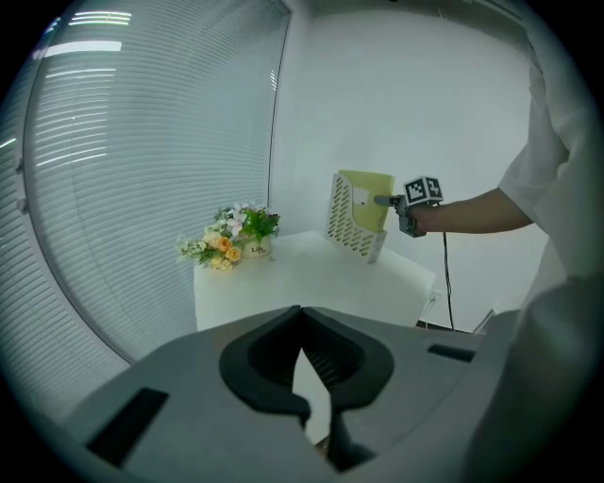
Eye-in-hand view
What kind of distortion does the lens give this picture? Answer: Fisheye, with dark curved corners
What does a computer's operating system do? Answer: It manages the computer's hardware and lets other programs run.
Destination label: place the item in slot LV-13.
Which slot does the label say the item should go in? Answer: LV-13
Of the two, the spot at (311, 207) and the folder at pixel (368, 198), which is closest to the camera? Answer: folder at pixel (368, 198)
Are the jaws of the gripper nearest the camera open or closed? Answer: They look closed at the tips
Depth of the spot at (379, 270) from the viewer? Use mm. Answer: 492
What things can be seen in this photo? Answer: A white table with flowers in a white pot, a white file holder with a yellow-green folder, a person's arm with a hand-held gripper carrying patterned markers, window blinds, and another gripper up close.
